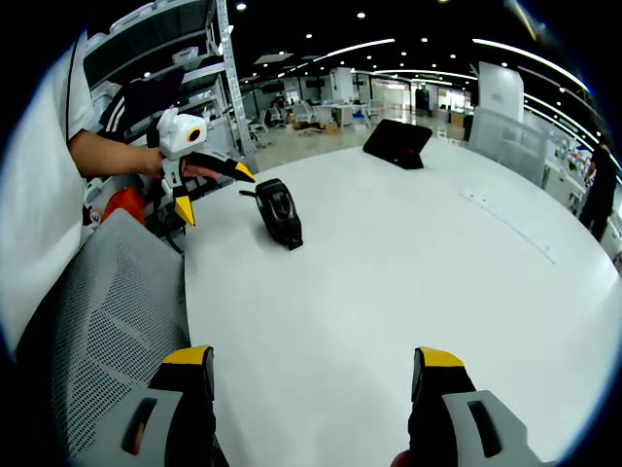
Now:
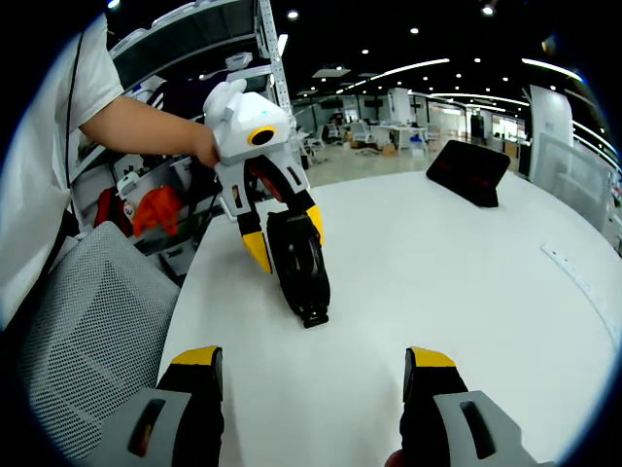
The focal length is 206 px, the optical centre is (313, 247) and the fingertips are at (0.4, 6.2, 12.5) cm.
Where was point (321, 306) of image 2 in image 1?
[298, 235]
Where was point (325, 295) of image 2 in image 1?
[299, 227]
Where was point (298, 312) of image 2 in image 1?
[283, 242]
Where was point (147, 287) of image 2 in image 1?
[159, 258]
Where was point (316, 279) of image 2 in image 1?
[293, 217]
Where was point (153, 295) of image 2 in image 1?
[164, 263]
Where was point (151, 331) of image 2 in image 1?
[167, 294]
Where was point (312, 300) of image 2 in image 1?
[292, 232]
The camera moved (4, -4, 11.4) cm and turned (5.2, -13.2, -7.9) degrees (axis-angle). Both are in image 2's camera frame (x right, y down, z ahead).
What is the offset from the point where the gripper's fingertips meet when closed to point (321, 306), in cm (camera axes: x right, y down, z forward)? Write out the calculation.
Match in image 1: (298, 235)
Lens distortion: small
Corrected for the turn = (298, 235) rotated by (-5.2, 13.2, 7.9) degrees = (346, 255)
Parallax in y = 255 - 306 = -51 px
Pixels from centre = 255 - 247 = 8 px
Depth = (focal length * move down - pixels from centre * move ahead) / parallax = (206 * (-4) - 8 * 11.4) / (-51) = (-824 - 91.2) / (-51) = -915.2 / (-51) = 17.9 cm
Right of the camera ≈ 0.7 cm
Down from the camera ≈ 5.3 cm
Offset = (right, down, depth) - fingertips = (0.7, 5.3, 17.9) - (0.4, 6.2, 12.5) = (0.3, -0.9, 5.4) cm
Would the fingertips close on that exact spot? no
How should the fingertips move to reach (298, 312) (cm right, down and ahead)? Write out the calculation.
Match in image 1: (283, 242)
Lens distortion: small
Corrected for the turn = (283, 242) rotated by (-5.2, 13.2, 7.9) degrees = (330, 260)
Parallax in y = 260 - 312 = -52 px
Pixels from centre = 260 - 247 = 13 px
Depth = (focal length * move down - pixels from centre * move ahead) / parallax = (206 * (-4) - 13 * 11.4) / (-52) = (-824 - 148.2) / (-52) = -972.2 / (-52) = 18.7 cm
Right of the camera ≈ -1.4 cm
Down from the camera ≈ 6.2 cm
Offset = (right, down, depth) - fingertips = (-1.4, 6.2, 18.7) - (0.4, 6.2, 12.5) = (-1.8, 0.0, 6.2) cm
Would the fingertips close on that exact spot? no
